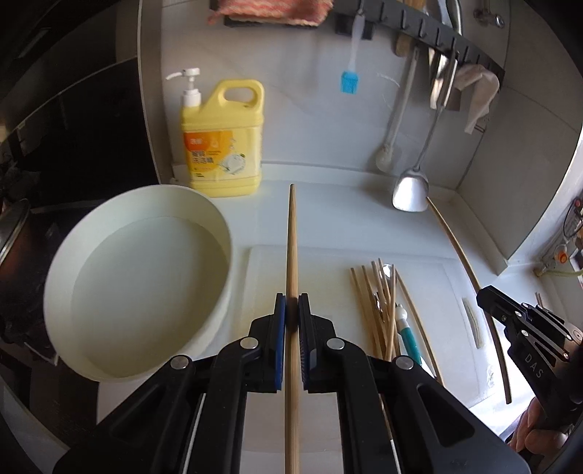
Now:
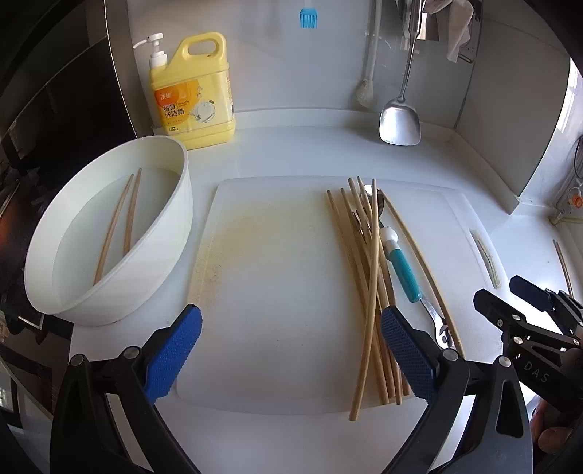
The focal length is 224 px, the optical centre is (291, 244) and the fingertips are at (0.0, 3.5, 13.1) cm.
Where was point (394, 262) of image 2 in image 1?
[404, 338]
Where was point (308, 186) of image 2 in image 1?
[334, 263]
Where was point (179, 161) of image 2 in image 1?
[217, 225]
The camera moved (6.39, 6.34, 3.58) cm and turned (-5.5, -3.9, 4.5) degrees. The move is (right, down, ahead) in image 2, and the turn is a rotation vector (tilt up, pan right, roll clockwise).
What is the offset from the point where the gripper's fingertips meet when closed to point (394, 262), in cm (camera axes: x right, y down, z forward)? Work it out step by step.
Match in image 1: (404, 338)
Lens distortion: too large to triangulate
Estimated depth ≈ 19.1 cm
Right of the camera ≈ 9.6 cm
Down from the camera ≈ 1.7 cm
Offset = (right, down, depth) - fingertips = (9.6, 1.7, 19.1) - (0.0, 3.5, 13.1) = (9.6, -1.8, 6.0) cm
Is that point where the fingertips would close? no
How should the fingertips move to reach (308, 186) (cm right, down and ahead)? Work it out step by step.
Match in image 1: (334, 263)
Lens distortion: small
With the camera's turn undone = (334, 263) rotated by (5.5, 3.9, -4.5) degrees = (350, 238)
Disparity in y = 238 - 186 = 52 px
Pixels from centre = 238 - 244 = -6 px
Depth = (focal length · move down - pixels from centre · move ahead) / disparity = (224 · 6.34 - (-6) · 3.58) / 52 = (1420.16 - (-21.48)) / 52 = 1441.64 / 52 = 27.7 cm
Right of the camera = (x - centre x) · depth / focal length = (308 - 291) · 27.7 / 224 = 2.1 cm
Down from the camera = (y - centre y) · depth / focal length = (186 - 244) · 27.7 / 224 = -7.2 cm
Offset = (right, down, depth) - fingertips = (2.1, -7.2, 27.7) - (0.0, 3.5, 13.1) = (2.1, -10.7, 14.6) cm
Is that point where the fingertips would close? no
